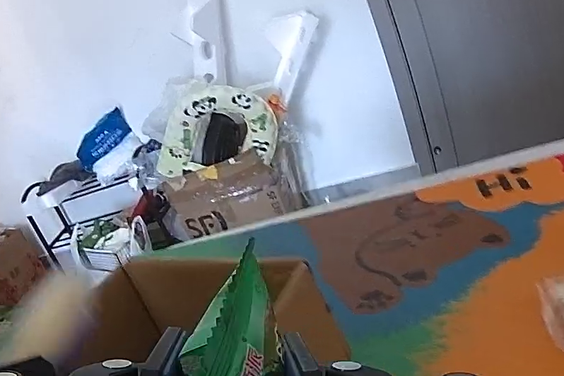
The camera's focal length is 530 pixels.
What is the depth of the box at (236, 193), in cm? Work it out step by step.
True span ≈ 42.0 cm
Endpoints: (178, 214), (289, 174)
Span in pixels = sqrt((289 - 178)^2 + (214 - 174)^2) = 118 px
Depth = focal length * true span / span in pixels = 530 * 42.0 / 118 = 188.6 cm
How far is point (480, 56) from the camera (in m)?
1.703
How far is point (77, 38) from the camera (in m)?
2.007
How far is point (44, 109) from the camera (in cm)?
220.8
